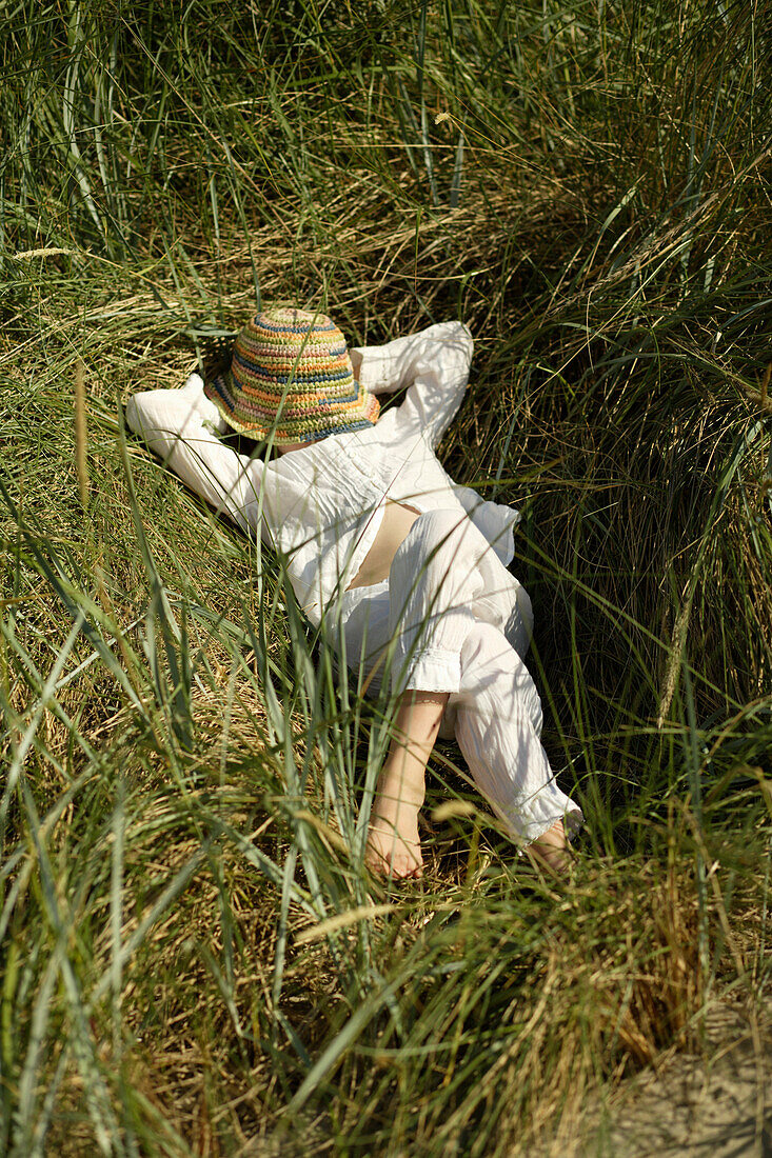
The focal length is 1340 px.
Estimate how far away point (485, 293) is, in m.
2.72
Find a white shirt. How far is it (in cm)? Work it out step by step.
Position in the image: (332, 467)
Edge pixels: (185, 482), (513, 510)
Size in the image = √((513 - 185)² + (510 - 482)²) = 329 px
Actual size ≈ 58.7 cm
Distance from the camera = focal length × actual size / size in the image = 1340 × 58.7 / 329 = 239.1 cm
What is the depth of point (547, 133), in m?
2.67
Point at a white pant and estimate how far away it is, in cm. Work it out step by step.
Position in the image: (463, 660)
Edge pixels: (406, 537), (545, 830)
Size in the image = √((545 - 406)² + (830 - 537)²) = 324 px
Actual size ≈ 50.1 cm
Distance from the camera = focal length × actual size / size in the image = 1340 × 50.1 / 324 = 207.2 cm
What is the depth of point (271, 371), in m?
2.44
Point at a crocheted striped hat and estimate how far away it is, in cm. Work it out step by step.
Position in the image: (292, 381)
Edge pixels: (220, 374), (378, 402)
Size in the image = √((378 - 220)² + (402 - 374)²) = 160 px
Actual size ≈ 29.2 cm
Distance from the camera = focal length × actual size / size in the image = 1340 × 29.2 / 160 = 244.6 cm
